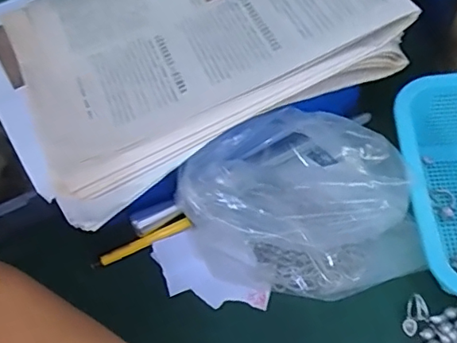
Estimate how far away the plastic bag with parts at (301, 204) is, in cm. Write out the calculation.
Edges: (176, 197), (410, 197)
Actual size ~ 19.0 cm
Size in pixels = 410 - 176 = 234 px
Focal length ~ 530 px
Depth = focal length * actual size / size in pixels = 530 * 19.0 / 234 = 43.0 cm
